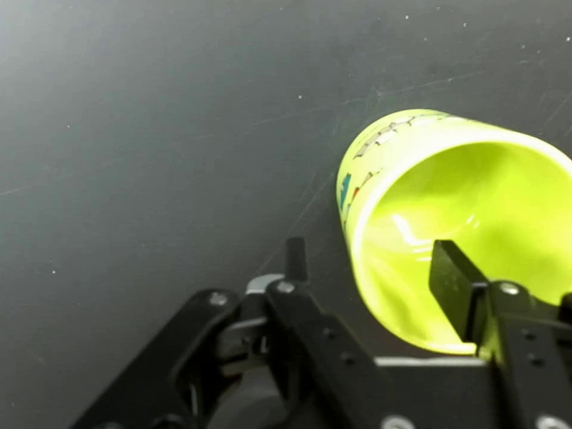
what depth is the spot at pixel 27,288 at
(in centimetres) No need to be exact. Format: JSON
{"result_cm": 27}
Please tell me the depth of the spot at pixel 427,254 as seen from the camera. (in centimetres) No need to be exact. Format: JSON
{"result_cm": 23}
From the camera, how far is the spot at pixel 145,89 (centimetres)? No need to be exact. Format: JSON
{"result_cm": 23}
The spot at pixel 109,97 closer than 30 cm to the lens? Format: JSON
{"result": true}
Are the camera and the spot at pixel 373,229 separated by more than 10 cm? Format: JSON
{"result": true}
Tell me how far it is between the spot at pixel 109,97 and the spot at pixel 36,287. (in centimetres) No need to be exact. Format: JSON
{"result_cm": 13}
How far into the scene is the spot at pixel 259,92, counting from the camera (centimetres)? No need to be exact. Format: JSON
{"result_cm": 23}
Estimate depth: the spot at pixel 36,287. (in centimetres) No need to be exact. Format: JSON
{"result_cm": 27}
